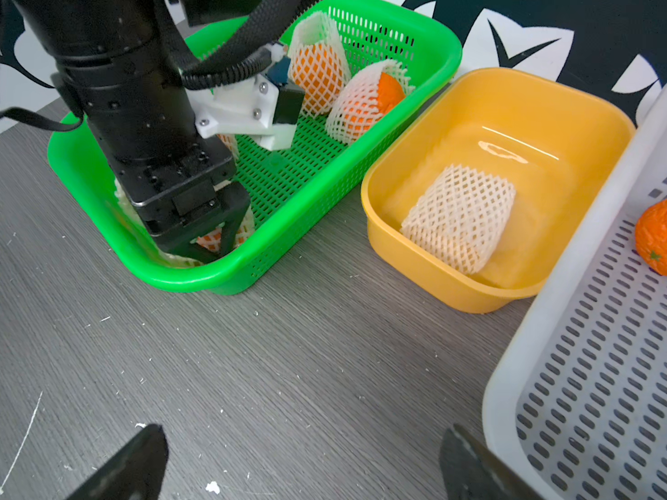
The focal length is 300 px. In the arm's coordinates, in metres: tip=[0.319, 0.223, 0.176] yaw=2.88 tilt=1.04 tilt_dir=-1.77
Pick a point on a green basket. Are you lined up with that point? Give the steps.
Green basket: pixel (292, 204)
Spot straight below the gripper: (331, 459)
Error right in the image ≈ -0.019 m
Error up in the image ≈ 0.145 m
Image right, in the arm's axes = (cos(yaw), sin(yaw)) = (cos(2.88), sin(2.88)) = (-0.966, 0.259)
Image up, in the arm's axes = (-sin(yaw), cos(yaw)) = (-0.259, -0.966)
Move = error right × image right + error up × image up = -0.019 × (-0.966, 0.259) + 0.145 × (-0.259, -0.966) = (-0.019, -0.145) m
Target = tip + move = (0.319, 0.223) + (-0.019, -0.145) = (0.300, 0.078) m
Distance to move = √((-0.019)² + (-0.145)²) = 0.146 m
Lined up (within 0.02 m)? 0.146 ≥ 0.02, so no
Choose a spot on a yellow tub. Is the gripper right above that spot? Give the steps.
Yellow tub: pixel (509, 123)
Spot straight below the gripper: (331, 459)
Error right in the image ≈ 0.218 m
Error up in the image ≈ 0.313 m
Image right, in the arm's axes = (cos(yaw), sin(yaw)) = (cos(2.88), sin(2.88)) = (-0.966, 0.259)
Image up, in the arm's axes = (-sin(yaw), cos(yaw)) = (-0.259, -0.966)
Move = error right × image right + error up × image up = 0.218 × (-0.966, 0.259) + 0.313 × (-0.259, -0.966) = (-0.292, -0.246) m
Target = tip + move = (0.319, 0.223) + (-0.292, -0.246) = (0.027, -0.023) m
Distance to move = √((-0.292)² + (-0.246)²) = 0.382 m
Lined up (within 0.02 m)? 0.382 ≥ 0.02, so no
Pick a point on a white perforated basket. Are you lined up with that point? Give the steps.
White perforated basket: pixel (621, 398)
Spot straight below the gripper: (331, 459)
Error right in the image ≈ 0.220 m
Error up in the image ≈ 0.038 m
Image right, in the arm's axes = (cos(yaw), sin(yaw)) = (cos(2.88), sin(2.88)) = (-0.966, 0.259)
Image up, in the arm's axes = (-sin(yaw), cos(yaw)) = (-0.259, -0.966)
Move = error right × image right + error up × image up = 0.220 × (-0.966, 0.259) + 0.038 × (-0.259, -0.966) = (-0.222, 0.020) m
Target = tip + move = (0.319, 0.223) + (-0.222, 0.020) = (0.097, 0.243) m
Distance to move = √((-0.222)² + 0.020²) = 0.223 m
Lined up (within 0.02 m)? 0.223 ≥ 0.02, so no
